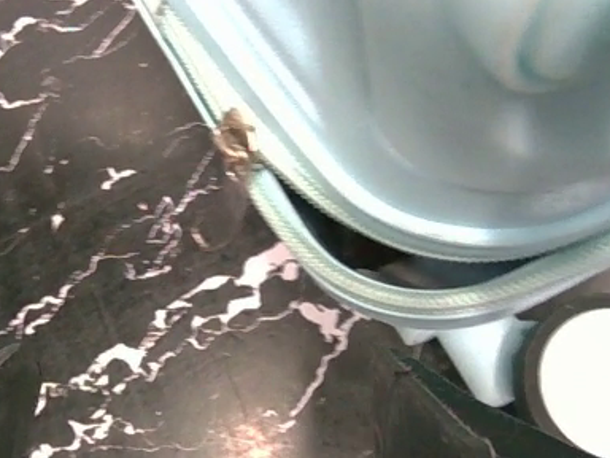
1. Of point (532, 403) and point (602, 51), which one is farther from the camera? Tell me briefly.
The farther one is point (532, 403).
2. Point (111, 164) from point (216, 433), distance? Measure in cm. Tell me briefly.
I get 13.0 cm.
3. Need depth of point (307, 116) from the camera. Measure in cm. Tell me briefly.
Somewhere near 13.3 cm.
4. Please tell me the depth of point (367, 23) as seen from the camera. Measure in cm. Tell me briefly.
I'd say 7.6 cm.
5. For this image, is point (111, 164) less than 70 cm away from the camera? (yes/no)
yes
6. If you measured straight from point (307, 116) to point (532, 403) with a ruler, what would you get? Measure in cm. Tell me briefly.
Somewhere around 13.2 cm.
